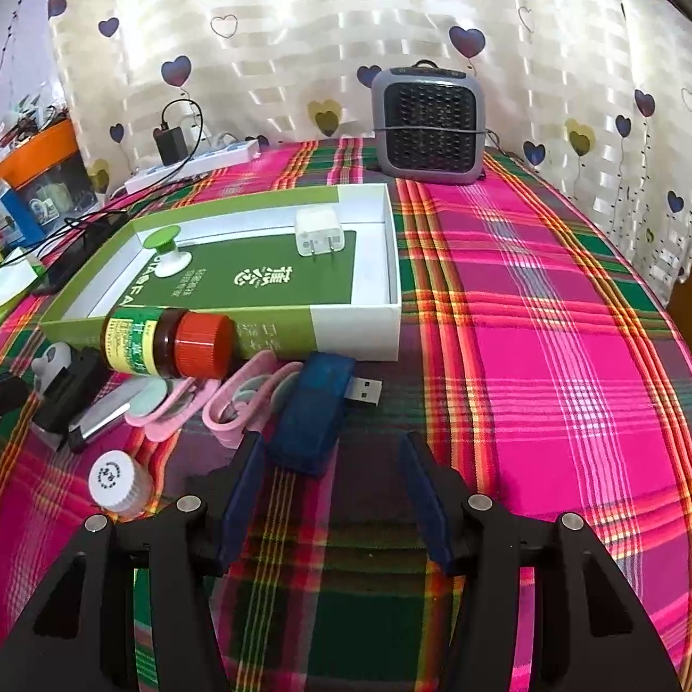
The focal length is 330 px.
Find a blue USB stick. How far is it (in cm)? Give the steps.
Location: (305, 436)
Opposite edges: (287, 401), (341, 422)
Span in pixels = √((341 - 287)² + (422 - 401)²) = 58 px
Actual span ≈ 2.3 cm
Distance from the camera = focal length · actual span / span in pixels = 330 · 2.3 / 58 = 13.1 cm
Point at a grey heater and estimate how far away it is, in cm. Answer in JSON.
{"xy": [426, 111], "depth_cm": 24.6}
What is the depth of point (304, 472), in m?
0.12
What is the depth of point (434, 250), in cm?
21.4
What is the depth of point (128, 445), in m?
0.14
